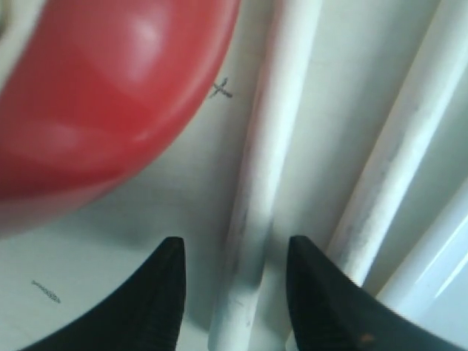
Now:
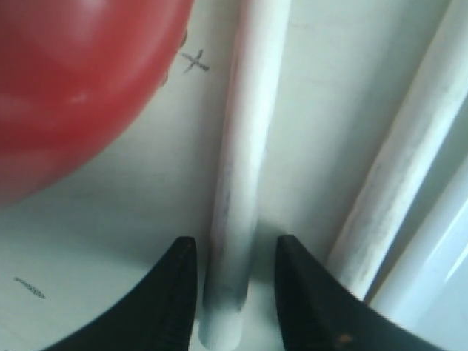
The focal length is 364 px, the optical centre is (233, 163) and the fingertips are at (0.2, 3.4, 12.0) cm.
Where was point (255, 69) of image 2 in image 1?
[277, 99]
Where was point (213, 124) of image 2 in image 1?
[232, 146]
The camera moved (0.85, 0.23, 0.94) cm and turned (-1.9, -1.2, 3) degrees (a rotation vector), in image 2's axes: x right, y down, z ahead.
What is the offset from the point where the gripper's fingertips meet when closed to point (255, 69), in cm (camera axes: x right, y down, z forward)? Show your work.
Match in image 1: (277, 99)
Lens distortion: small
Without the rotation = (277, 99) rotated by (1.9, 1.2, -3) degrees = (281, 84)
Shift in x = 281 - 255 = 26 px
Pixels from centre = 281 - 233 = 48 px
Depth = (focal length · move right - pixels from centre · move ahead) / shift = (364 · 0.85 - 48 · 0.94) / 26 = (309.4 - 45.12) / 26 = 264.28 / 26 = 10.2 cm
Right of the camera = (x - centre x) · depth / focal length = (255 - 233) · 10.2 / 364 = 0.6 cm
Down from the camera = (y - centre y) · depth / focal length = (69 - 163) · 10.2 / 364 = -2.6 cm
Offset = (right, down, depth) - fingertips = (0.6, -2.6, 10.2) - (0.2, 3.4, 12.0) = (0.4, -6.0, -1.8) cm
Is that point where the fingertips would close? no
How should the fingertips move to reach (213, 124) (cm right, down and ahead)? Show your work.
Match in image 1: (232, 146)
Lens distortion: small
Without the rotation = (232, 146) rotated by (1.9, 1.2, -3) degrees = (238, 134)
Shift in x = 238 - 213 = 25 px
Pixels from centre = 238 - 233 = 5 px
Depth = (focal length · move right - pixels from centre · move ahead) / shift = (364 · 0.85 - 5 · 0.94) / 25 = (309.4 - 4.7) / 25 = 304.7 / 25 = 12.2 cm
Right of the camera = (x - centre x) · depth / focal length = (213 - 233) · 12.2 / 364 = -0.7 cm
Down from the camera = (y - centre y) · depth / focal length = (124 - 163) · 12.2 / 364 = -1.3 cm
Offset = (right, down, depth) - fingertips = (-0.7, -1.3, 12.2) - (0.2, 3.4, 12.0) = (-0.9, -4.7, 0.2) cm
Is that point where the fingertips would close? no
